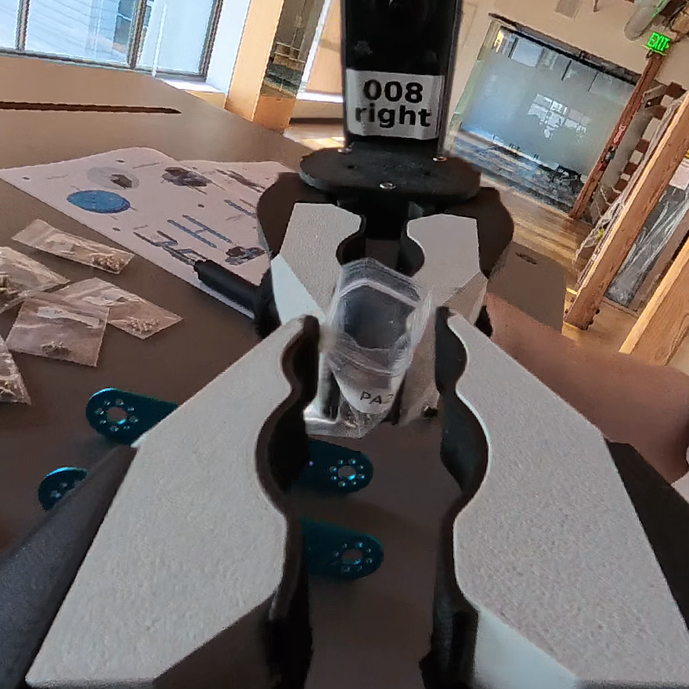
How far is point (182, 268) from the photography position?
18.31 inches

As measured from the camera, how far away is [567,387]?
1.133 ft

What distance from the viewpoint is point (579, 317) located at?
4614mm

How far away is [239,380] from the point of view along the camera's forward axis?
0.11 metres

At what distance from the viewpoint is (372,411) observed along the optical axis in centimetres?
15.0

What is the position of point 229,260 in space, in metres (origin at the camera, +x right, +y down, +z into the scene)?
(-0.086, -0.063, 0.502)

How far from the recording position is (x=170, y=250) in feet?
1.57

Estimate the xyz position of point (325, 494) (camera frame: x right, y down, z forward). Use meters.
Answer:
(-0.007, 0.072, 0.296)

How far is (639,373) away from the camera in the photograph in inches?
14.21

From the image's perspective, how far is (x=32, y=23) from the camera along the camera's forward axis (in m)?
4.66

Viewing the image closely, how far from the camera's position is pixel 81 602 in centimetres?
7.2

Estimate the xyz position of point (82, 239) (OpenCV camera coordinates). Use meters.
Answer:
(-0.175, -0.069, 0.446)
